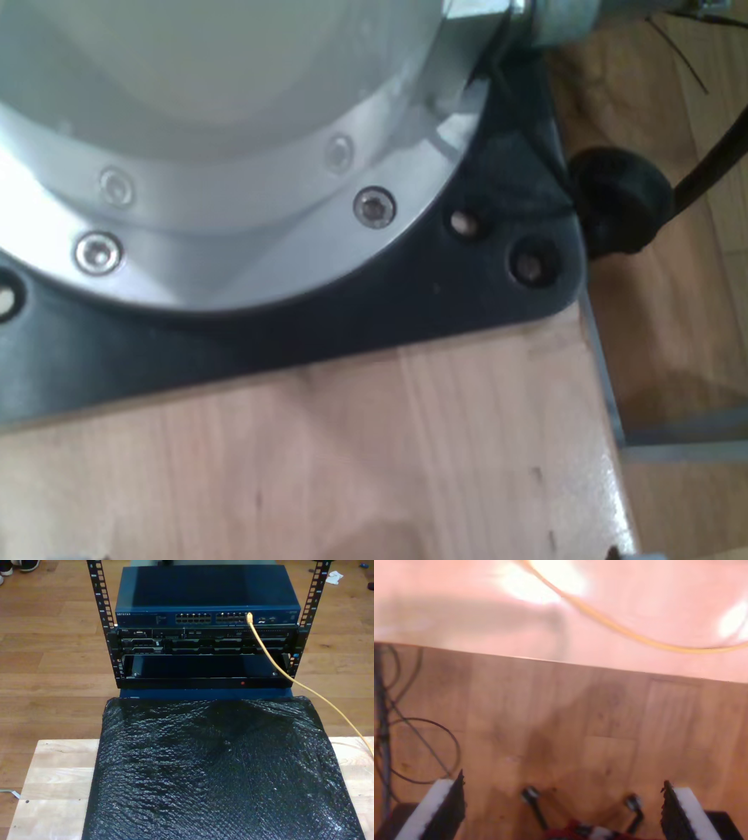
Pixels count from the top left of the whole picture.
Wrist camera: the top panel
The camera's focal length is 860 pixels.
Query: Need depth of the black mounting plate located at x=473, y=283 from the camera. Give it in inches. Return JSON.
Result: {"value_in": 7.4}
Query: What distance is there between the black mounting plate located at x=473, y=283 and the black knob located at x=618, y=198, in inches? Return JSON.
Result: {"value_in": 1.4}
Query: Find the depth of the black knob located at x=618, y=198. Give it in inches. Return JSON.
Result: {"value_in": 7.4}
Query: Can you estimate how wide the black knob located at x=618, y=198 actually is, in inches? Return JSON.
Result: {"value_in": 0.8}
